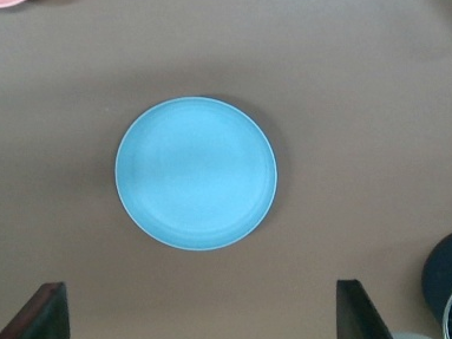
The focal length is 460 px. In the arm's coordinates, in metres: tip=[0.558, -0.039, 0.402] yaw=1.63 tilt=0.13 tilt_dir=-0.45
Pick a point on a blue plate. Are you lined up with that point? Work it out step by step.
Blue plate: at (195, 173)
Where the gripper would land: (242, 93)
Offset right in the picture ≈ -0.062 m
Offset up in the picture ≈ -0.102 m
Picture right, in the arm's axes = (cos(yaw), sin(yaw)) = (cos(1.63), sin(1.63)) = (-0.059, 0.998)
Picture up, in the arm's axes = (-sin(yaw), cos(yaw)) = (-0.998, -0.059)
Move = offset right · picture right + offset up · picture up = -0.062 · (-0.059, 0.998) + (-0.102) · (-0.998, -0.059) = (0.105, -0.056) m
Goal = tip + move = (0.558, -0.039) + (0.105, -0.056) = (0.663, -0.095) m
Distance to move = √(0.105² + (-0.056)²) = 0.119 m
Lined up (within 0.02 m)? 0.119 ≥ 0.02, so no
